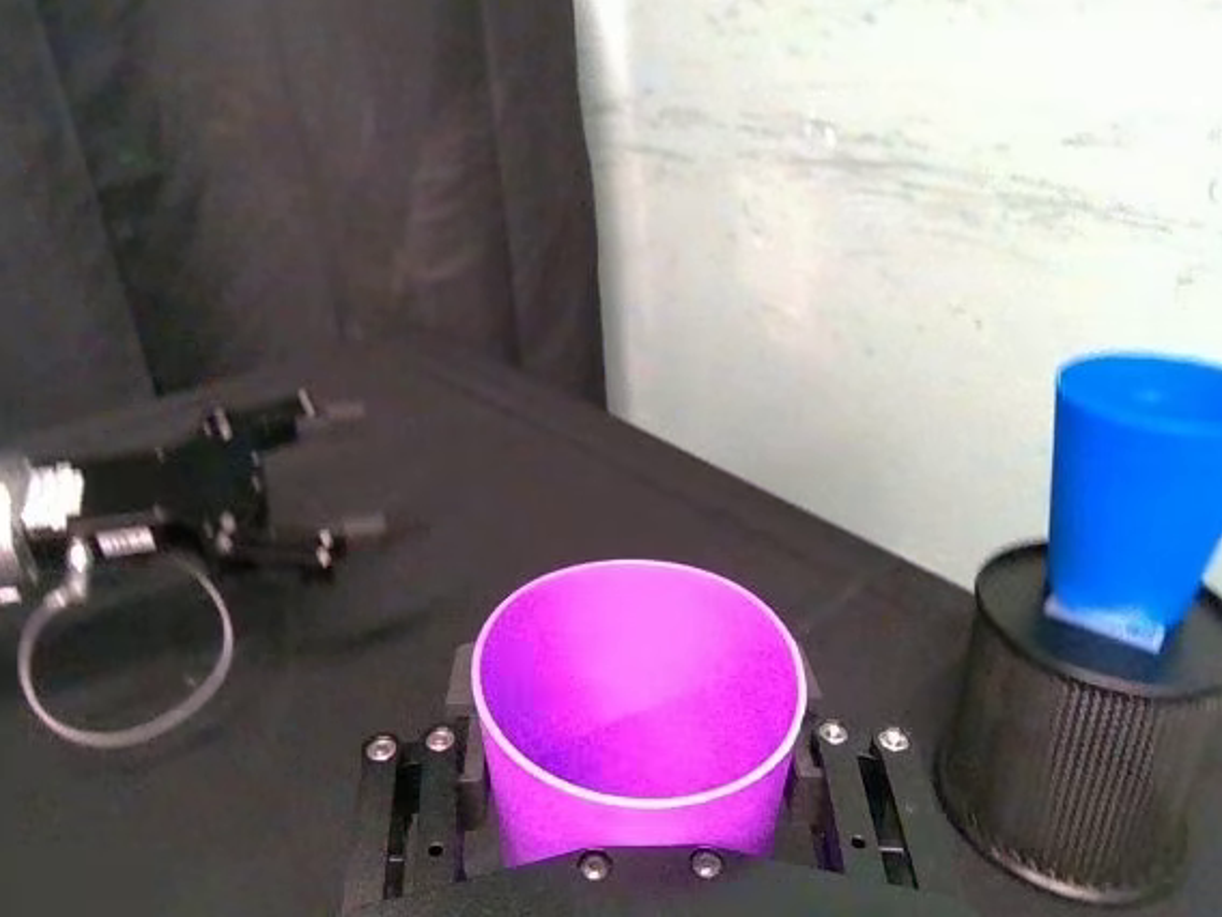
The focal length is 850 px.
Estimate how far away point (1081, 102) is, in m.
0.580
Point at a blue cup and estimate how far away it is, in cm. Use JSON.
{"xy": [1154, 459], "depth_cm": 25.7}
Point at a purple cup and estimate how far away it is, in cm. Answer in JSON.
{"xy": [642, 685], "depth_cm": 16.6}
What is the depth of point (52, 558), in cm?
36.5
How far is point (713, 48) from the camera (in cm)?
84.5
